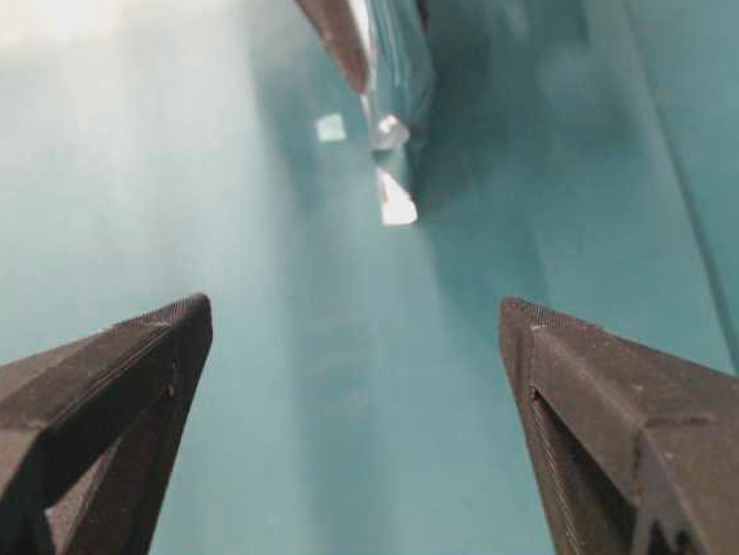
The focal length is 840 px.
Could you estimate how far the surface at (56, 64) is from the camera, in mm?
The camera is 418 mm from the surface at (56, 64).
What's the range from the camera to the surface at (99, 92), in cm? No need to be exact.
Around 41 cm.
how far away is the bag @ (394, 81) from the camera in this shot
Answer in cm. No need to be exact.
I'd estimate 25 cm.
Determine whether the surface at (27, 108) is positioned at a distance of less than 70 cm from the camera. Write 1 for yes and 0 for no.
1
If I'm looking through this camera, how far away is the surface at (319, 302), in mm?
It's 378 mm away.
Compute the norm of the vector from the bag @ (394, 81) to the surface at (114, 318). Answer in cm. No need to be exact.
It's about 19 cm.
